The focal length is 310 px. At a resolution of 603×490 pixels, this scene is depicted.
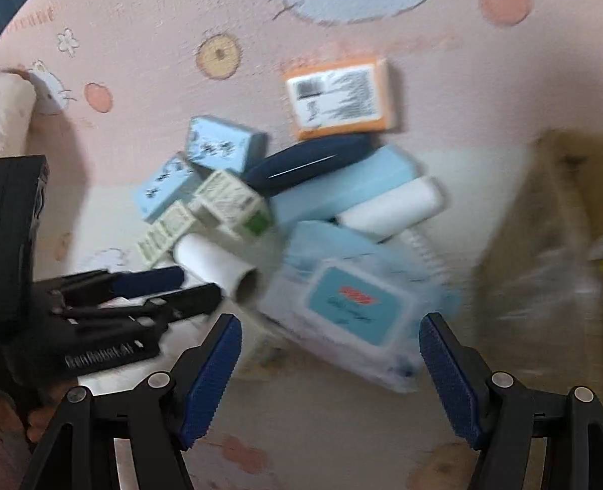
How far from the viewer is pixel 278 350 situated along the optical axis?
31.9cm

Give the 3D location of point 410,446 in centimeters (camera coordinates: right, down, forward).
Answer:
(11.0, 21.6, 26.1)

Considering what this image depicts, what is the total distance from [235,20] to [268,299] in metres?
0.314

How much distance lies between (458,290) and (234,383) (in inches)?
10.49

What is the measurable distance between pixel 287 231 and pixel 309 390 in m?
0.175

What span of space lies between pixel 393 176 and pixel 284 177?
12.6 cm

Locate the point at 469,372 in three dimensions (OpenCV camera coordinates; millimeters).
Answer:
(48, 38, 75)

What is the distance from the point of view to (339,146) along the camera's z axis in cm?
33.7

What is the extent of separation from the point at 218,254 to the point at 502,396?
0.972 feet

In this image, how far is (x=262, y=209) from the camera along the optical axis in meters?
0.348

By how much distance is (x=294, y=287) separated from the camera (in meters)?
0.289

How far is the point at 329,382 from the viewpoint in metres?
0.300

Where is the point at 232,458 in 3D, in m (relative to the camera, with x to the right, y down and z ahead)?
(-0.081, 0.234, 0.275)

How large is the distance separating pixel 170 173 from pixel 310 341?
286mm

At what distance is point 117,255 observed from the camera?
40.1cm

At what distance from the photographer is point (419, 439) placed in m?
0.263

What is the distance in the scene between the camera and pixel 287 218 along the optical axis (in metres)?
0.343

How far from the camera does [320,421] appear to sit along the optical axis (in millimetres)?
285
